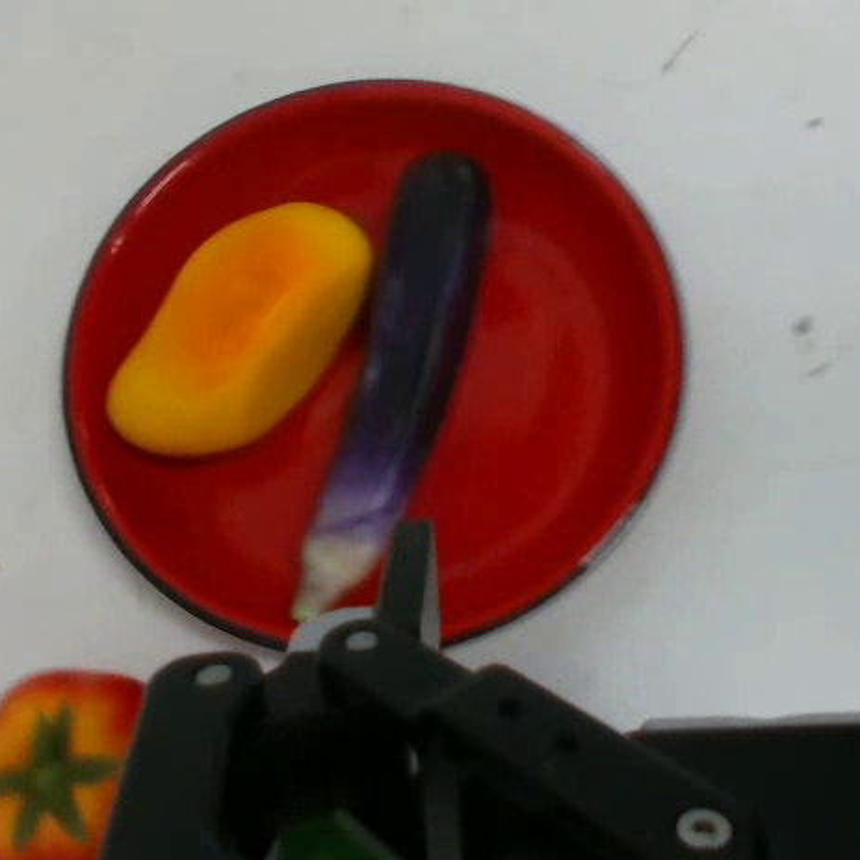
The camera sees the mango at a depth of 0.415 m.
The breadth of the mango is about 0.065 m.
To fit around the eggplant, the fingers should spread 0.035 m.
Measured point to point, the mango at pixel x=238, y=327 and the eggplant at pixel x=402, y=379 are 0.063 m apart.
Out of the mango and the eggplant, the one that is bigger in person is the eggplant.
The camera is separated from the red plate by 0.447 m.
In the comparison between the eggplant and the tomato, the closer to the camera is the tomato.
